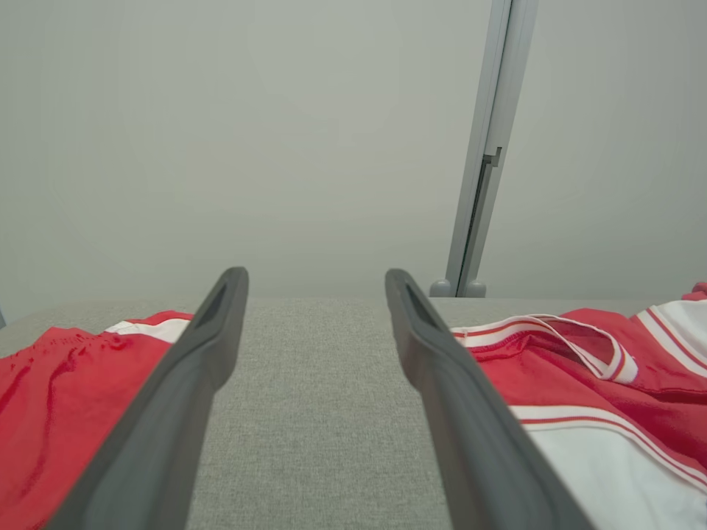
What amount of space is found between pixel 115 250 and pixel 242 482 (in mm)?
639

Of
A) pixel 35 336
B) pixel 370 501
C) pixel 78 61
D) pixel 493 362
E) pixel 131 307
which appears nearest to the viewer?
pixel 370 501

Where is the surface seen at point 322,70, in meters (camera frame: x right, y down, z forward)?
(-0.048, -0.316, 0.574)

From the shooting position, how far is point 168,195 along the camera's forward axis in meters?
0.643

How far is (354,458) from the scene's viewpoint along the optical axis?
232mm

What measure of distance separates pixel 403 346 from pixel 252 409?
0.703 ft

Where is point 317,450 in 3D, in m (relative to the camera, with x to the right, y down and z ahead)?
(-0.023, 0.120, 0.235)

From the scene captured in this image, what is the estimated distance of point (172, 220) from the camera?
2.181ft

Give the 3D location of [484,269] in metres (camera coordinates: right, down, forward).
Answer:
(0.264, 0.009, 0.752)

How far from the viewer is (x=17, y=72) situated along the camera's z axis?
1.754 ft

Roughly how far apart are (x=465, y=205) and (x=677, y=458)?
1.725 feet

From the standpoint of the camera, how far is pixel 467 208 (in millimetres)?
694

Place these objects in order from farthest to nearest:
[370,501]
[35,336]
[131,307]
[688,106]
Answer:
[688,106]
[131,307]
[35,336]
[370,501]

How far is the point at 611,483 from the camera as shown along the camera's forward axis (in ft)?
0.641

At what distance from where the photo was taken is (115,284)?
71.4cm

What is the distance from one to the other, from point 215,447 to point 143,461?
0.206 m

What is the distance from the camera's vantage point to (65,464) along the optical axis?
0.640 feet

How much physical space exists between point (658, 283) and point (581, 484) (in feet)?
2.547

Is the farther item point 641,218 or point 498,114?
point 641,218

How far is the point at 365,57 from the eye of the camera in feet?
1.873

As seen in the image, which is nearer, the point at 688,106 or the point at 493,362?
the point at 493,362

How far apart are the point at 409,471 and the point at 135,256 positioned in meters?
0.673

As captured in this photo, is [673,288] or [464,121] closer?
[464,121]
